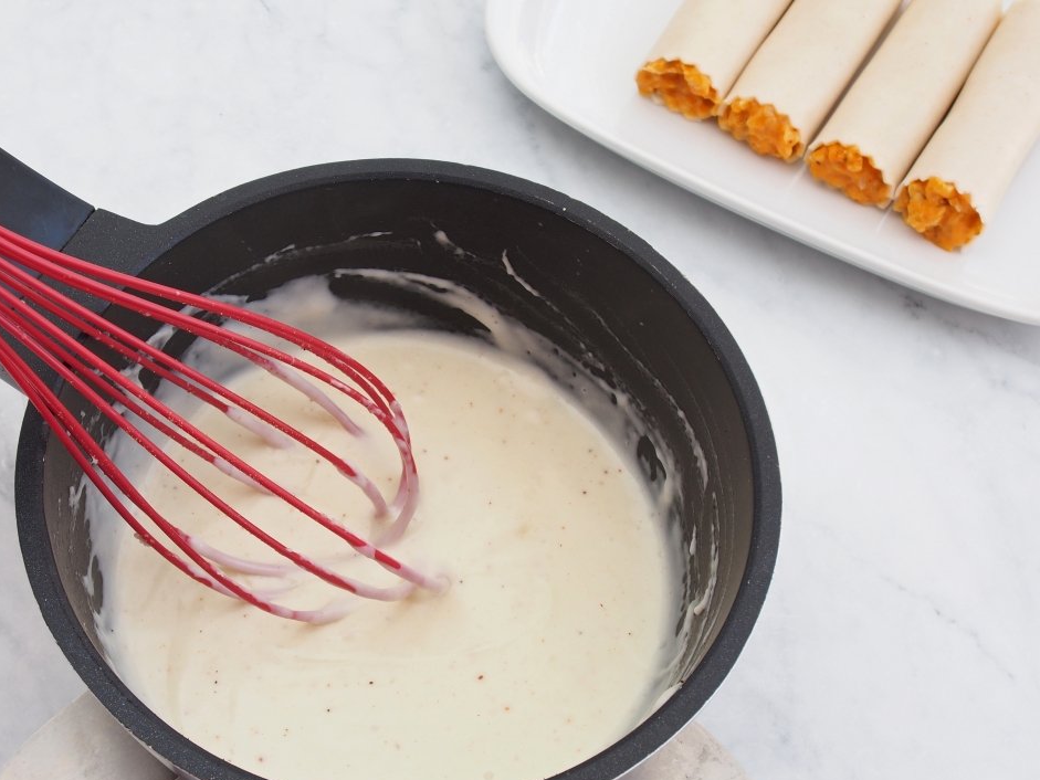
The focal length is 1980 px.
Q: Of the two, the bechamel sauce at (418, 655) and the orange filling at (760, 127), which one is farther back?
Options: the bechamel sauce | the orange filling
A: the orange filling
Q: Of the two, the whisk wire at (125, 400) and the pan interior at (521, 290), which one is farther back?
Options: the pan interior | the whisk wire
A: the pan interior
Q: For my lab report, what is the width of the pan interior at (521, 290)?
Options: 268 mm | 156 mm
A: 156 mm
